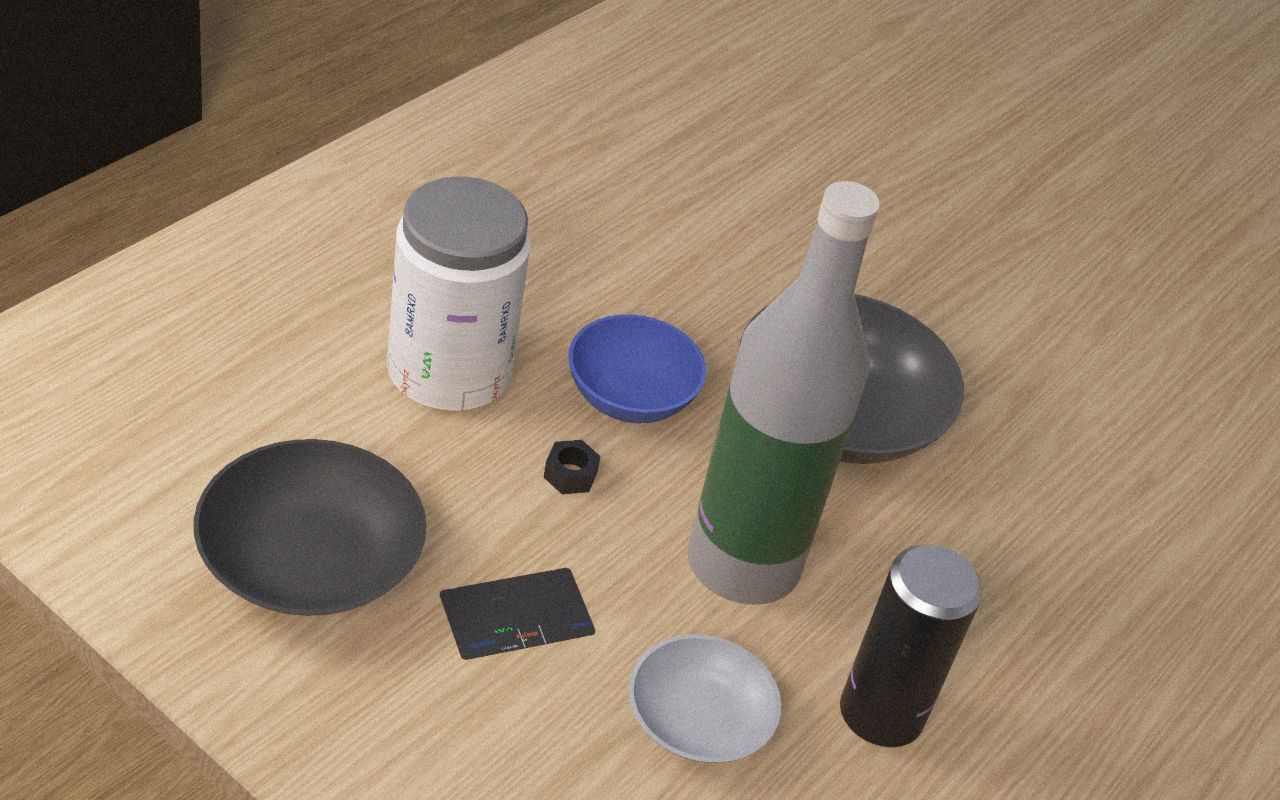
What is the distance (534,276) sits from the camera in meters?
1.351

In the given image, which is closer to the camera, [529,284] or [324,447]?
[324,447]

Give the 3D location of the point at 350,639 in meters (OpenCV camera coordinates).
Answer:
(-0.173, 0.143, 1.096)

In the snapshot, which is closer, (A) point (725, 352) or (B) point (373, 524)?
(B) point (373, 524)

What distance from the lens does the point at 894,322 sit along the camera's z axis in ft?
4.324

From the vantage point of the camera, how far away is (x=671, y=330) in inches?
50.53

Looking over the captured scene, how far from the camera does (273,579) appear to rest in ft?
3.655

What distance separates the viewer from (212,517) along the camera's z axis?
111.9 centimetres

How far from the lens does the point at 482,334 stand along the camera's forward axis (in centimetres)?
119.0

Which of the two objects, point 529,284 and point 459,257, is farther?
point 529,284

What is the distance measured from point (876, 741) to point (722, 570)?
143mm

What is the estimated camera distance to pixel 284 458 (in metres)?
1.158

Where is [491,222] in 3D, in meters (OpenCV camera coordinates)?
(-0.095, -0.113, 1.166)

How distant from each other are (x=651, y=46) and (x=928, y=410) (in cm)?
47.3

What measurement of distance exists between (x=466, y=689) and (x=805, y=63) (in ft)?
2.421

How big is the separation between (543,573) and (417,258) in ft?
0.702

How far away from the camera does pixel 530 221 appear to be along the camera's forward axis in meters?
1.394
